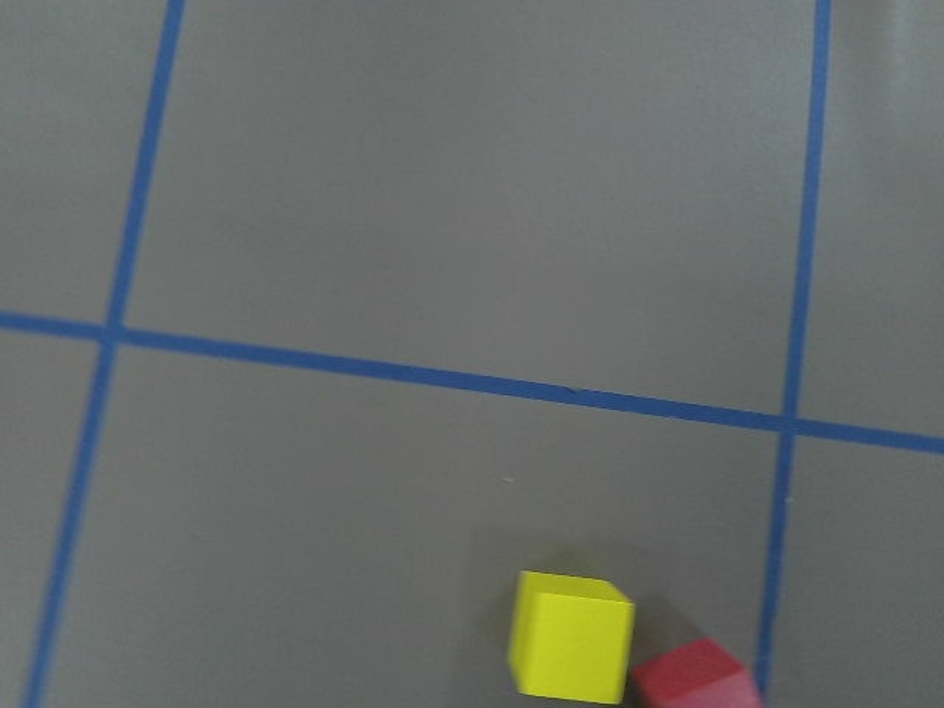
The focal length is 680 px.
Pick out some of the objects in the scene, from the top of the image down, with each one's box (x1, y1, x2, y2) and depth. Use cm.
1. yellow cube: [509, 571, 634, 704]; 34.2 cm
2. red cube: [631, 639, 763, 708]; 35.9 cm

